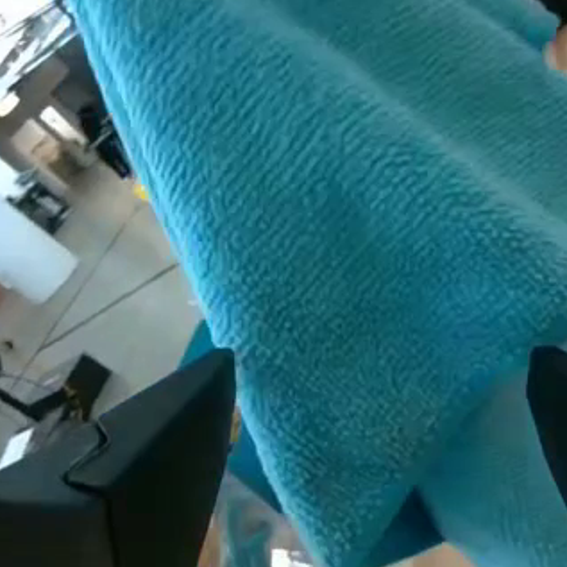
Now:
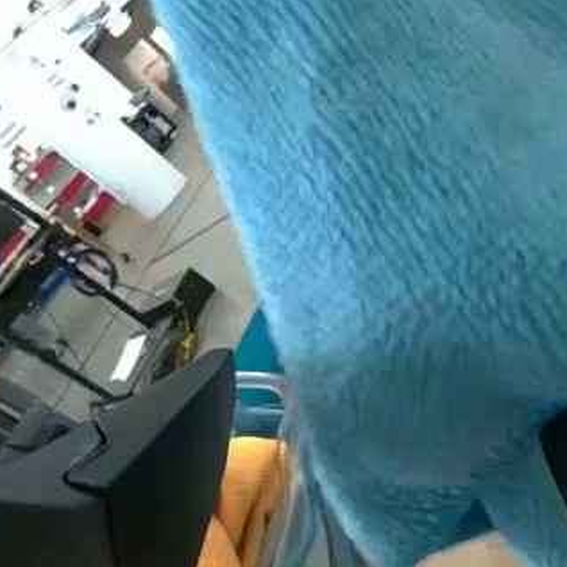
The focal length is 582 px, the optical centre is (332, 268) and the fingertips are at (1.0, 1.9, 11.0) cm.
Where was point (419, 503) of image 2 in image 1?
[370, 488]
